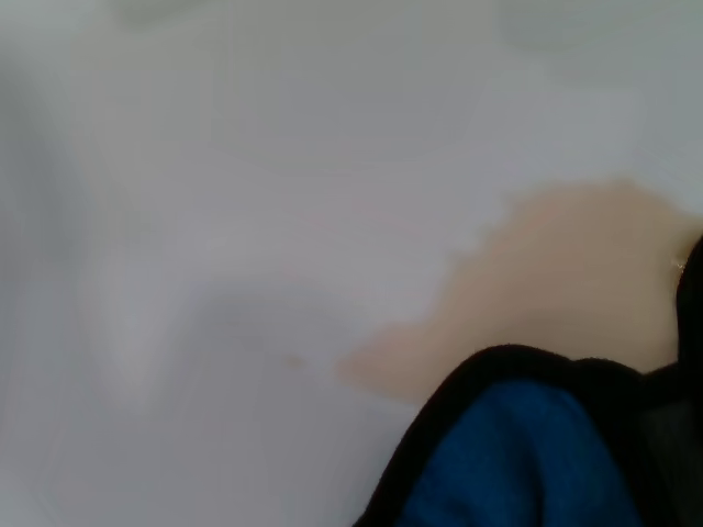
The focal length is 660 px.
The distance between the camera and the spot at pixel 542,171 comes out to 21.6cm.
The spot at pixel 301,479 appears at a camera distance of 21.3cm.
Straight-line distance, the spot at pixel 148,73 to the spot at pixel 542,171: 14.7cm.
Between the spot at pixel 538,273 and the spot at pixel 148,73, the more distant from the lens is the spot at pixel 148,73.
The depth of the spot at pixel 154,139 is 24.4cm.
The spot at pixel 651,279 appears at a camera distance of 20.5cm.
